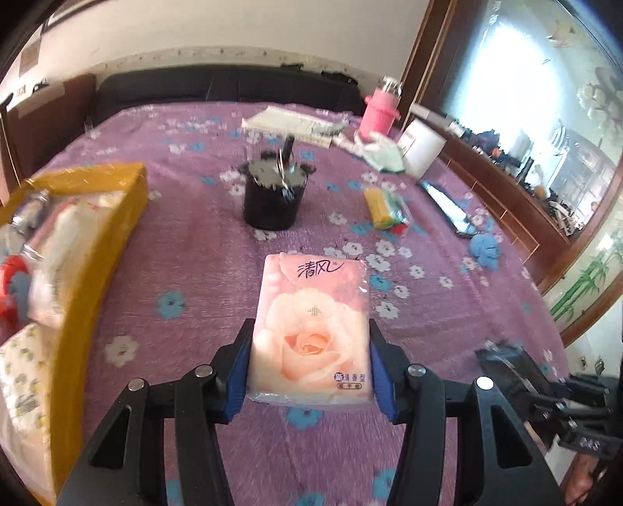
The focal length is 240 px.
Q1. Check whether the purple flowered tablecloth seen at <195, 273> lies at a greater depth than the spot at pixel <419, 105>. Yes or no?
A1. no

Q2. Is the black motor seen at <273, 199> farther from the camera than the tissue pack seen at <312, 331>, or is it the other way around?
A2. black motor

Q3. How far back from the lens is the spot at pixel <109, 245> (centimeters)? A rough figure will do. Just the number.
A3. 13

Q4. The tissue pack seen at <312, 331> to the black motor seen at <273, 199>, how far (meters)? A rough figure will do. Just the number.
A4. 0.13

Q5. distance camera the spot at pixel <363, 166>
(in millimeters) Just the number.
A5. 398

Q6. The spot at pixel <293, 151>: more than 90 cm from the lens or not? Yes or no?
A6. no

